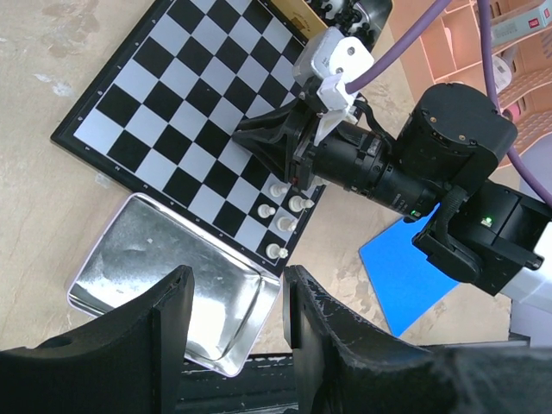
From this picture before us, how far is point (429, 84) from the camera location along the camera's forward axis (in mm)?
568

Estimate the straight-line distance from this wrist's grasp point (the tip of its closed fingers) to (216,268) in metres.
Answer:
0.278

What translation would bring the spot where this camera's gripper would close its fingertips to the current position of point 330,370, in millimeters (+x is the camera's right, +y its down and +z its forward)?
(23, 2, -83)

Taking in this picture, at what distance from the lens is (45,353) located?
5.9 centimetres

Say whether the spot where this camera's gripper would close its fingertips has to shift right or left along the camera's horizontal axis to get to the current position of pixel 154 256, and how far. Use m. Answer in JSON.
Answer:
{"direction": "left", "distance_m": 0.113}

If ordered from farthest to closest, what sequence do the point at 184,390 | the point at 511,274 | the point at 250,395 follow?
the point at 250,395
the point at 184,390
the point at 511,274

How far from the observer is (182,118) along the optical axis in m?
0.385

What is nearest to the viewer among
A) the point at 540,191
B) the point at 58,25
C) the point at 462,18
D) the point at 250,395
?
the point at 540,191

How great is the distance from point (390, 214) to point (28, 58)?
0.487m

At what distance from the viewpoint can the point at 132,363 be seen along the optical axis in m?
0.073

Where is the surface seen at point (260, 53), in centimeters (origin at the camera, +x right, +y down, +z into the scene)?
(-1.8, -18.0, 43.5)

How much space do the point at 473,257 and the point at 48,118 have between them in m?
0.387

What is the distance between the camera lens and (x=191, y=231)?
0.393 m

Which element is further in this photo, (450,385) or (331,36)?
(331,36)

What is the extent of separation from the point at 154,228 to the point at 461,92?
29.9 centimetres

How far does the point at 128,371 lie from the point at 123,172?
1.036 ft

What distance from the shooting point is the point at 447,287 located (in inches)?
24.74

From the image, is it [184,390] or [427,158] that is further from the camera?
[184,390]

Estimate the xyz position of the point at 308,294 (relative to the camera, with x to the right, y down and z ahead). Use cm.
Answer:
(0.9, 2.5, 10.8)

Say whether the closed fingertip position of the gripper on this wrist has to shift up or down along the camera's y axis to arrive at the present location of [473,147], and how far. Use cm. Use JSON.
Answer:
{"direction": "up", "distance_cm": 6.6}

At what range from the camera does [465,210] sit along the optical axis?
0.304m

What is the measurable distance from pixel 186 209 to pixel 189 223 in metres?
0.016

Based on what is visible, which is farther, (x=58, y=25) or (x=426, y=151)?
(x=58, y=25)

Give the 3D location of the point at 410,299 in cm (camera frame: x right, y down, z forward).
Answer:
(20.9, 14.5, 58.4)

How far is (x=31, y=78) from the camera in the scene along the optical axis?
1.077 ft

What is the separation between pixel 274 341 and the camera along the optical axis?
461 mm

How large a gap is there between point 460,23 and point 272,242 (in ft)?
1.384
